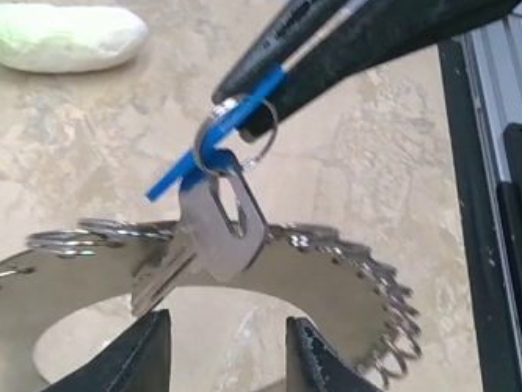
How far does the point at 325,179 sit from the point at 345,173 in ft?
0.066

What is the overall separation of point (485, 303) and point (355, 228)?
0.361 feet

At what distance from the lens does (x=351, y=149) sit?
51.9cm

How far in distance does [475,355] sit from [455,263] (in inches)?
2.96

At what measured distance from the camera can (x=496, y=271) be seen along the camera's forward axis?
1.529 ft

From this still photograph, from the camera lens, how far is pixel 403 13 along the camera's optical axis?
0.352 feet

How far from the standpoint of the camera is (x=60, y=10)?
484 millimetres

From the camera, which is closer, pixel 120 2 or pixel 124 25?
pixel 124 25

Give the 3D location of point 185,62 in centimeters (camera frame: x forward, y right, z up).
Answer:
(54.9, -6.7, 11.8)

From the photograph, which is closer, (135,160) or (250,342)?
(250,342)

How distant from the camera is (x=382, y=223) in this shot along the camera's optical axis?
0.474m

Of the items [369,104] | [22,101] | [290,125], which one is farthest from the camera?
[369,104]

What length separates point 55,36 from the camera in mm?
473

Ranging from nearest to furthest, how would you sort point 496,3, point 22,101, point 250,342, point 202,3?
point 496,3, point 250,342, point 22,101, point 202,3

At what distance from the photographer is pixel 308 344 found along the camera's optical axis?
11.9cm

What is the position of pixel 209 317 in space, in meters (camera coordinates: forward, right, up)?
(0.393, -0.034, -0.079)

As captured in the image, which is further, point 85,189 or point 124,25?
point 124,25

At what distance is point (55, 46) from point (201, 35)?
149 millimetres

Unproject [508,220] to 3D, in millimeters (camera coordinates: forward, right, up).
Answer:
(497, 202, -20)

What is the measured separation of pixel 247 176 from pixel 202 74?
0.119 metres

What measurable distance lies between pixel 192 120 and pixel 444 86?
0.850ft

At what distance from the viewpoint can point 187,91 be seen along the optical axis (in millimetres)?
525

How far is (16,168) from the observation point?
0.440 metres
